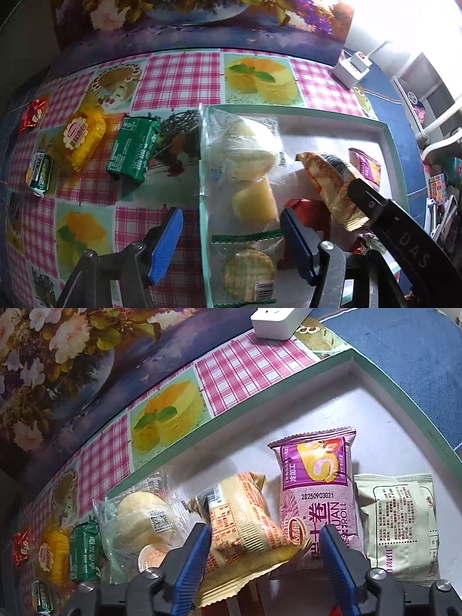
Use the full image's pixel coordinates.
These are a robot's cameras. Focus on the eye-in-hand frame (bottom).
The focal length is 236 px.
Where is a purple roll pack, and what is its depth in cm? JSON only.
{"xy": [316, 494], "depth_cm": 13.7}
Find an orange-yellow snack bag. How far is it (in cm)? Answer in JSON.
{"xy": [243, 533], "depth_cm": 11.6}
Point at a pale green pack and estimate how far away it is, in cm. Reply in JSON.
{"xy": [400, 529], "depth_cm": 12.9}
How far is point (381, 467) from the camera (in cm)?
16.7
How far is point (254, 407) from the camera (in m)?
0.202
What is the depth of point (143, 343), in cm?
25.6
